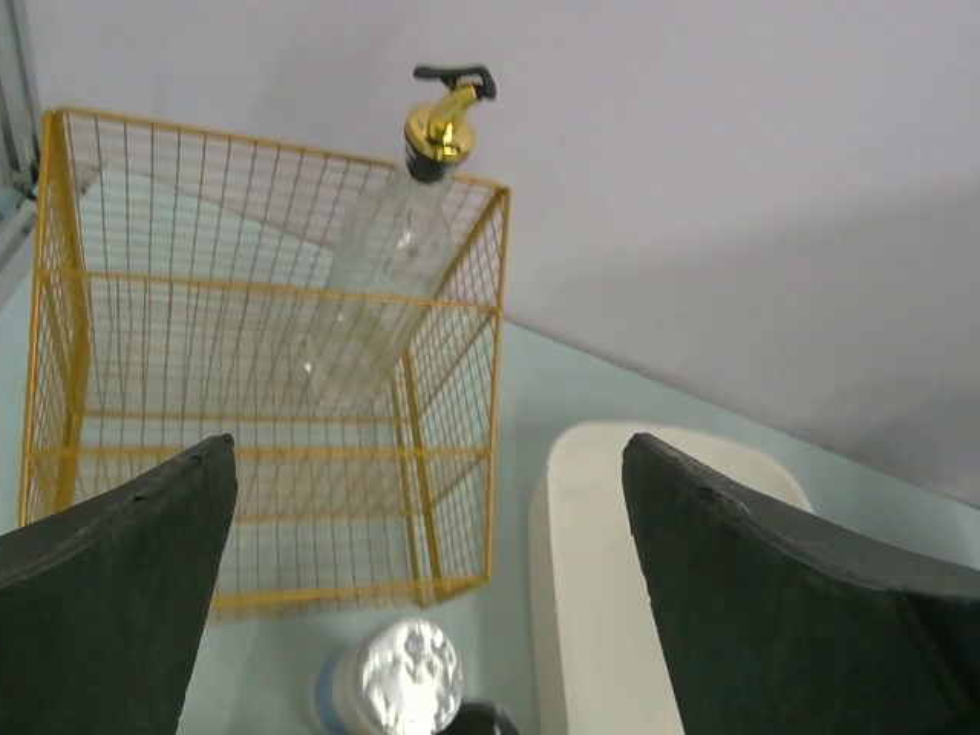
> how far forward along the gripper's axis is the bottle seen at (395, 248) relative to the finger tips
21 centimeters forward.
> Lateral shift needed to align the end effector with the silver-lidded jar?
About 2 centimeters to the left, I think.
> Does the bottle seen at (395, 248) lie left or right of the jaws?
Left, as far as I can tell.
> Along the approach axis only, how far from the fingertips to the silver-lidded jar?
Close to 1 centimeter.
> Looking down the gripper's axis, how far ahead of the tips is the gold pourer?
Roughly 21 centimeters.
